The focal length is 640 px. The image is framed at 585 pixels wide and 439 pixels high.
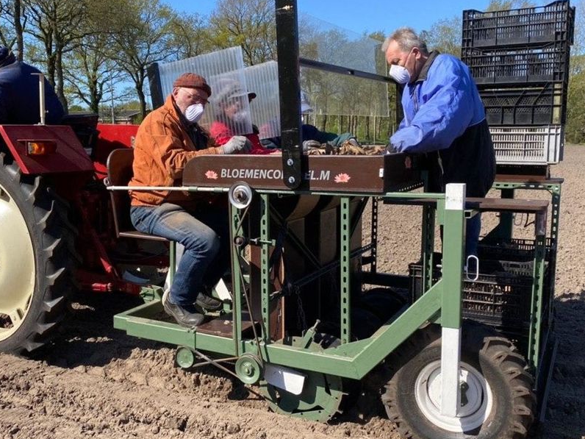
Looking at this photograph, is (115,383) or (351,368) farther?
(115,383)

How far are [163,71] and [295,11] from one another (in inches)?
59.8

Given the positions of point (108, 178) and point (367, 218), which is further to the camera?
point (367, 218)

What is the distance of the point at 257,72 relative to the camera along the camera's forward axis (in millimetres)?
3569

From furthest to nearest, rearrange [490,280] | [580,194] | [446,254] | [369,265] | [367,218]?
1. [580,194]
2. [367,218]
3. [369,265]
4. [490,280]
5. [446,254]

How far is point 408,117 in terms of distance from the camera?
12.1ft

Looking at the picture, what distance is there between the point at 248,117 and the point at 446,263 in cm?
144

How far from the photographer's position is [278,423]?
3.22 metres

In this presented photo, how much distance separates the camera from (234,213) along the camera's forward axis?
3.20 meters

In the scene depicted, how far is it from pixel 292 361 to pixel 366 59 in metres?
2.04

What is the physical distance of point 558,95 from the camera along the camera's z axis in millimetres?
5170

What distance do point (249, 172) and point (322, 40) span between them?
0.86m

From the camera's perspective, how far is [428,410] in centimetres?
301

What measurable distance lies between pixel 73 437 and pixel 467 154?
2459mm

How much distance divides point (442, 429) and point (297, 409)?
2.41 ft

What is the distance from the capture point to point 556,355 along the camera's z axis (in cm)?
422

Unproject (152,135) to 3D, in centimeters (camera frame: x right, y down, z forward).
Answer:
(-76, -46, 347)

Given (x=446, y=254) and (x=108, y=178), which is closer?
(x=446, y=254)

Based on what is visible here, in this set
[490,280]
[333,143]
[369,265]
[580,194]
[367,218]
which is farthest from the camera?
[580,194]

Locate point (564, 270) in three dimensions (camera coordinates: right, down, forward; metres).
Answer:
(2.60, 0.49, 6.30)

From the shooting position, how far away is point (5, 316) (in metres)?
4.24

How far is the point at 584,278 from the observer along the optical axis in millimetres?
6039

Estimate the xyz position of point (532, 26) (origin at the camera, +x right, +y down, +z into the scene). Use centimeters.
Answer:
(193, -155, 529)
